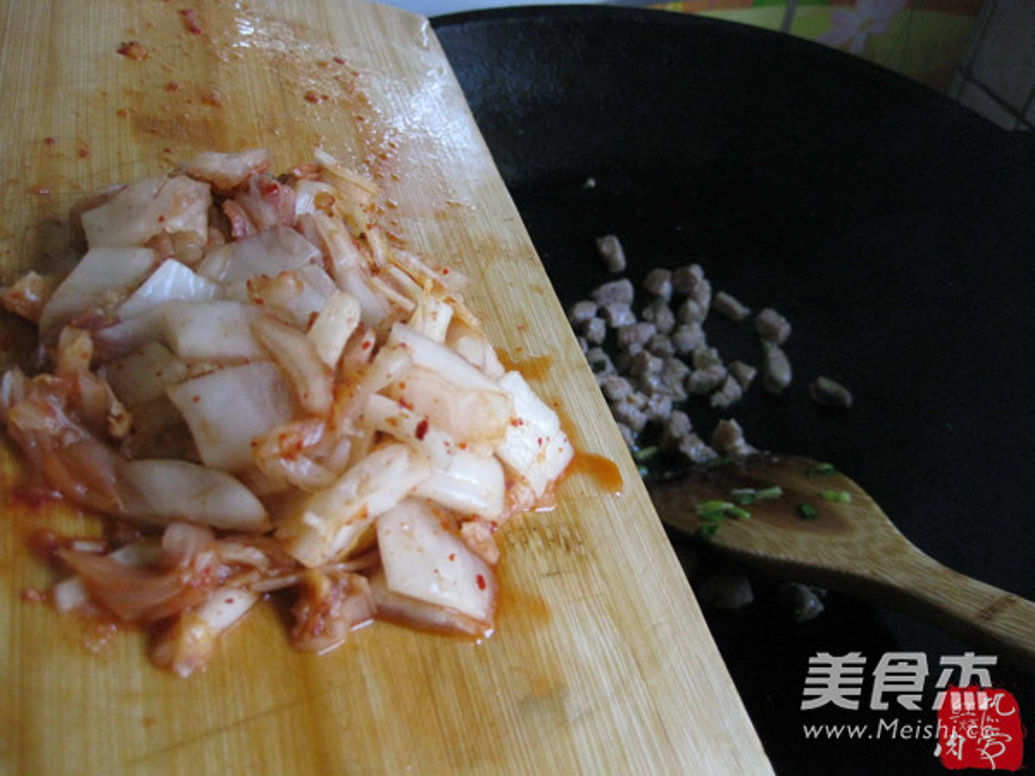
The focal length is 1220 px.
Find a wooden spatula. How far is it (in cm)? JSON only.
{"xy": [839, 545], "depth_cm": 47.5}
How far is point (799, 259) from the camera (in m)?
0.636
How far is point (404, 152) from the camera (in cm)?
49.6
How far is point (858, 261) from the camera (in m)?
0.621
